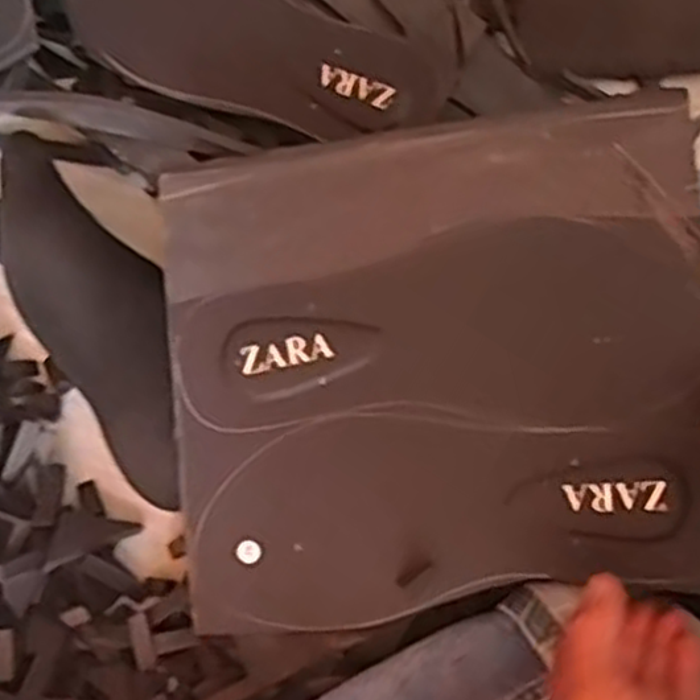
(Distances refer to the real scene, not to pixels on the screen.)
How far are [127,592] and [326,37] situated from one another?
0.330 metres

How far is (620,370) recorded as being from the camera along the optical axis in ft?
1.380

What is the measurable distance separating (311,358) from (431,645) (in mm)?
152

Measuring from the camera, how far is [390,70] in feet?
1.729

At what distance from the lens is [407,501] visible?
1.444 ft

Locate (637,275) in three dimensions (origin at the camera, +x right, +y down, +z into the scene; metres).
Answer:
(0.132, -0.034, 0.417)

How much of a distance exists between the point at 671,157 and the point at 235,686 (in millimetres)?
331

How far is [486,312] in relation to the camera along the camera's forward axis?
1.426 feet

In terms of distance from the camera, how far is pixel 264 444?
450mm

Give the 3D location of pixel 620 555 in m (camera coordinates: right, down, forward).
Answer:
(0.124, 0.095, 0.417)

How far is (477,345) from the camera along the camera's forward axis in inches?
17.15

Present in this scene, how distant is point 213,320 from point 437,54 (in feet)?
0.728

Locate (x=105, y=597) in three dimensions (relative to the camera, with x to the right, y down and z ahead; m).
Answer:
(-0.130, 0.132, 0.488)

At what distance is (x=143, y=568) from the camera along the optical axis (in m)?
0.502

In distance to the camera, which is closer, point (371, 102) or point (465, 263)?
point (465, 263)

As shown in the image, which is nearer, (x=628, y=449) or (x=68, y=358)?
(x=628, y=449)

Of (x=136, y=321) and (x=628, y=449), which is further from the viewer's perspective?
(x=136, y=321)

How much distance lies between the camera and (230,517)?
0.452 meters

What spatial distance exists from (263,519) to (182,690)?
103 millimetres

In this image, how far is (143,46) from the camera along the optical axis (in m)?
0.549

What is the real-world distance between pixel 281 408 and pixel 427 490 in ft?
0.267
